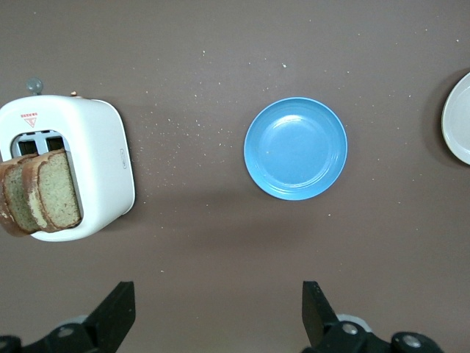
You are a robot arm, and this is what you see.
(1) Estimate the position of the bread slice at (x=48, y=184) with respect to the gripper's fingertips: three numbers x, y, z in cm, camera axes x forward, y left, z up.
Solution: [20.8, 23.9, 5.6]
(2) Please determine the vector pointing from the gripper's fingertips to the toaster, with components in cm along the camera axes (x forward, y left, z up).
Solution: [24.2, 27.2, 14.1]
